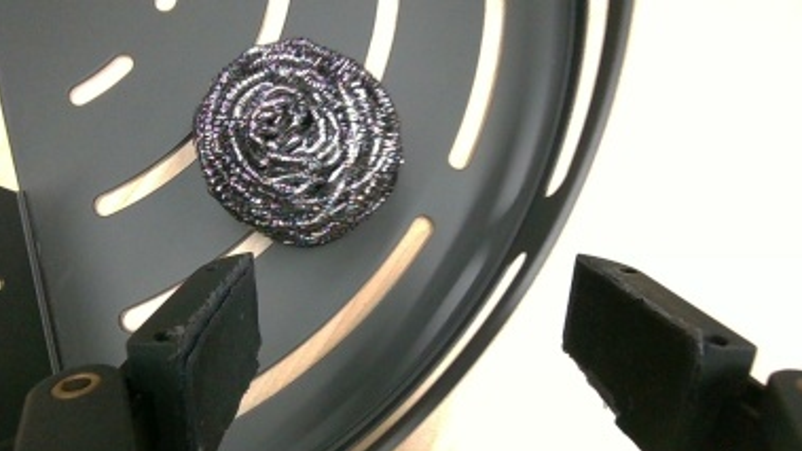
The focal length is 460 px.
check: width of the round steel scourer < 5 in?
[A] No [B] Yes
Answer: [B]
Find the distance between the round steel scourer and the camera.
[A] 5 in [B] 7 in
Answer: [A]
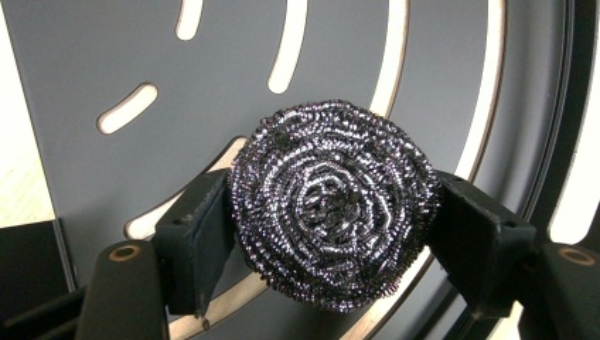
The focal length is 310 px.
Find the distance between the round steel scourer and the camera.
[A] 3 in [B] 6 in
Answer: [A]
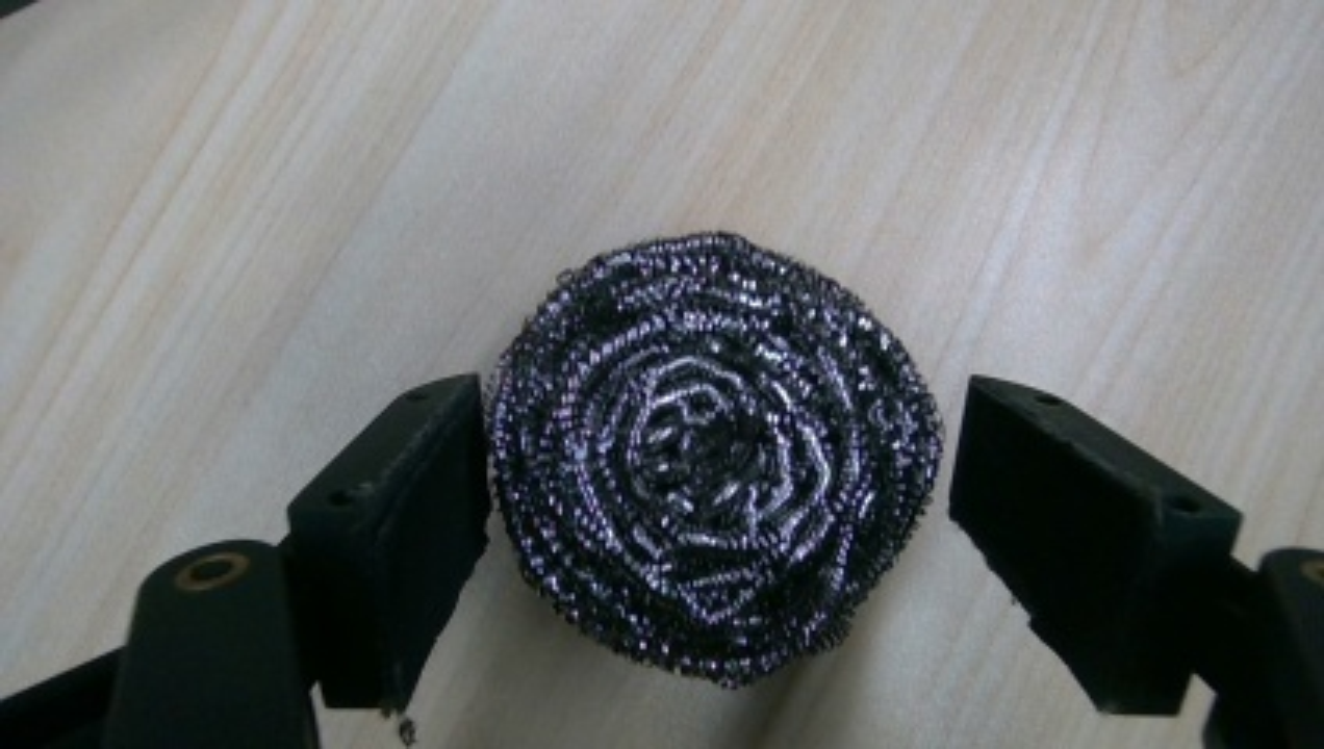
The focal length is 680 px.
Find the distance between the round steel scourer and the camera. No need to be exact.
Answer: 3 in
